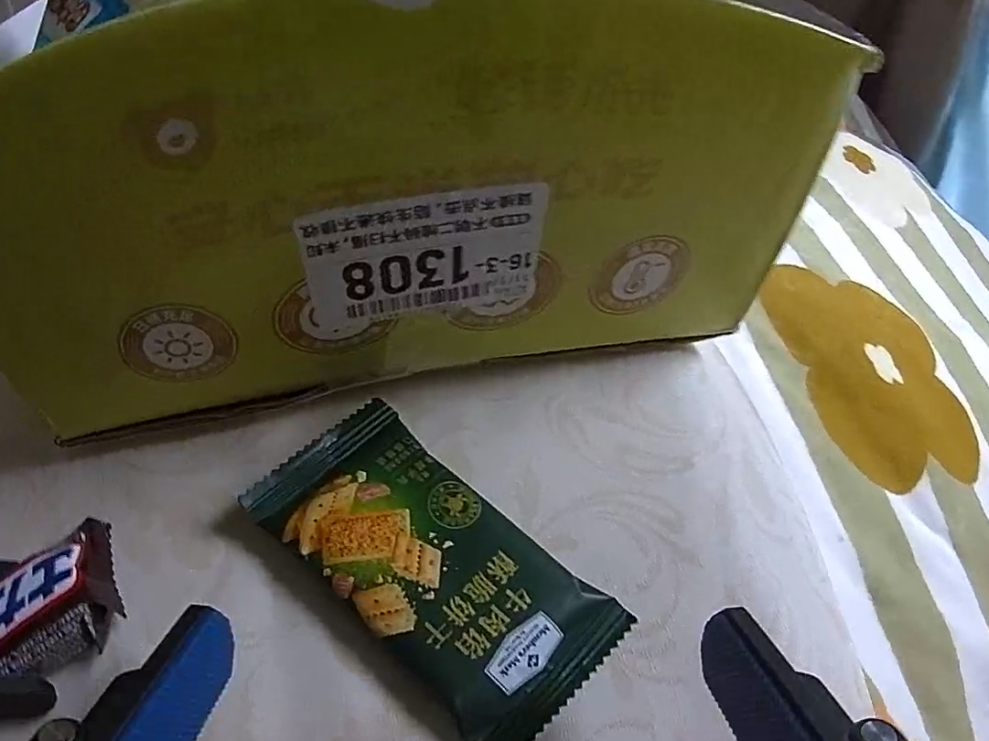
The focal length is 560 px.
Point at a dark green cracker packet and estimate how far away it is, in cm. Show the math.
Location: (444, 579)
Opposite edges: (372, 632), (491, 505)
Apparent span = sqrt((491 - 372)**2 + (632 - 505)**2) = 174 px
Real span ~ 4.4 cm
Depth = focal length * real span / apparent span = 560 * 4.4 / 174 = 14.2 cm
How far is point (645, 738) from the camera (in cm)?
12.2
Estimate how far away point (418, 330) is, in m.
0.15
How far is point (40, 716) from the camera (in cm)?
11.0
